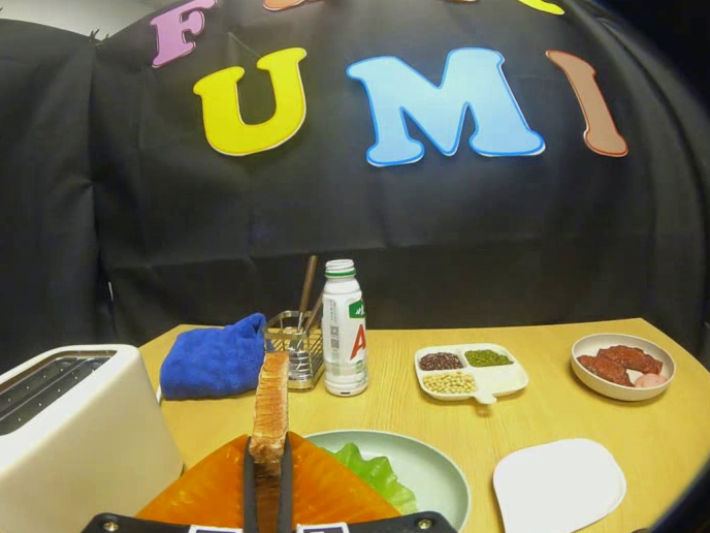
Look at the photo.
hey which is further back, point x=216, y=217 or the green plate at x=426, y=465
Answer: point x=216, y=217
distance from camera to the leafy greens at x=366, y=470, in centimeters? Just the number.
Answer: 25.5
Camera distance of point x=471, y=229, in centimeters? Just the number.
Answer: 63.6
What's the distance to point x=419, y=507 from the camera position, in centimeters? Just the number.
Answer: 22.0
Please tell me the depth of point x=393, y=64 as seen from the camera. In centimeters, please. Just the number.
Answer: 60.1
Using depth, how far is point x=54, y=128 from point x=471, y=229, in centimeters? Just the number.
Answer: 122.2
